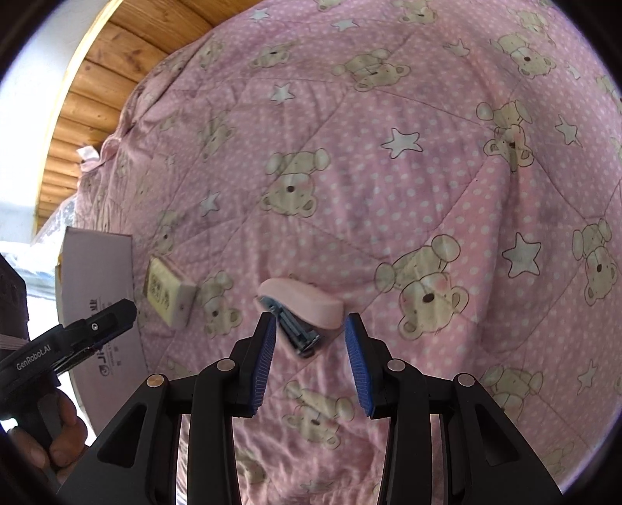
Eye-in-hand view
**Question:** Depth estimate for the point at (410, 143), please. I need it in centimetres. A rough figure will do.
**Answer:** 14 centimetres

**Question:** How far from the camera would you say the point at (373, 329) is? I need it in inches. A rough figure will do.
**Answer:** 6 inches

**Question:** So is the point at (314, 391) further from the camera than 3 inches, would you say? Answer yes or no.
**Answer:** yes

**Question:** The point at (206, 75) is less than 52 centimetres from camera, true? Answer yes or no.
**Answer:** yes

